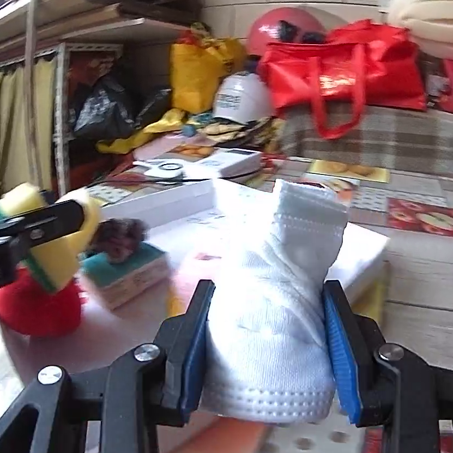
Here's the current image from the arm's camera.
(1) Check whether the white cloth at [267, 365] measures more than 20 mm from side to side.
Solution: Yes
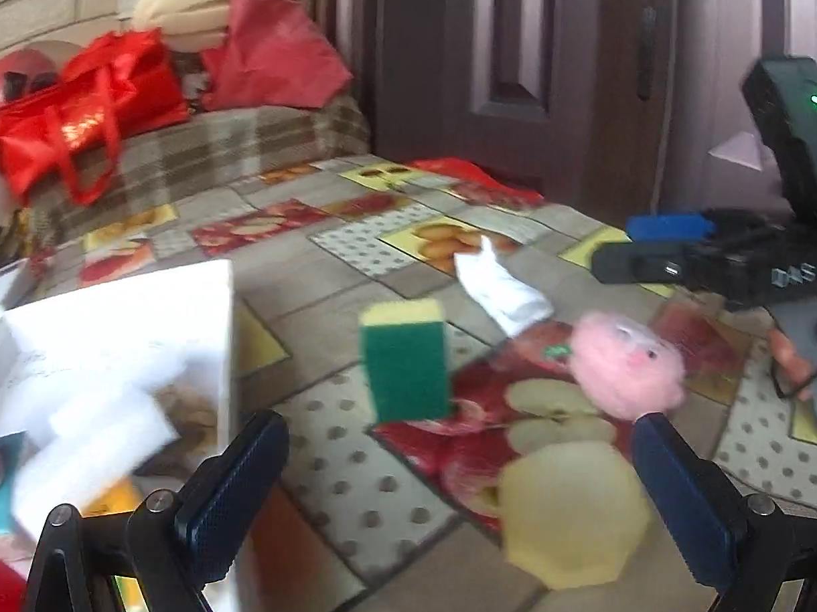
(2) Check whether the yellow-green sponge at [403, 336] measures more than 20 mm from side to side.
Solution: Yes
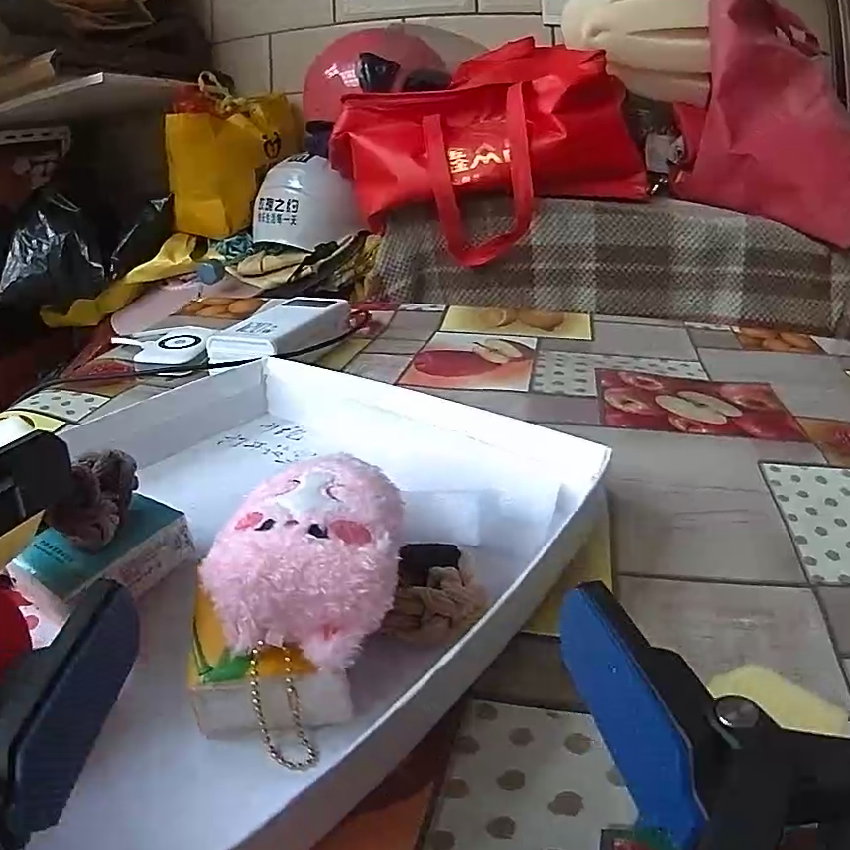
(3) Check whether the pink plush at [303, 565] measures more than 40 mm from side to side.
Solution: Yes
